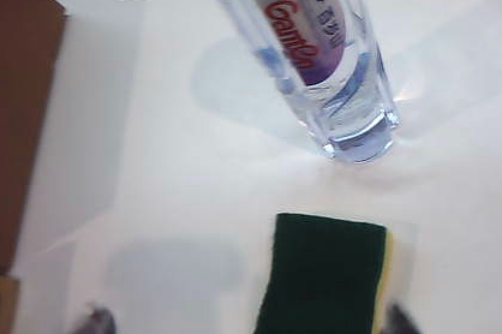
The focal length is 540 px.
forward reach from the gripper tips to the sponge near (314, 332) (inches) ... 5
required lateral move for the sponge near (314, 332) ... right
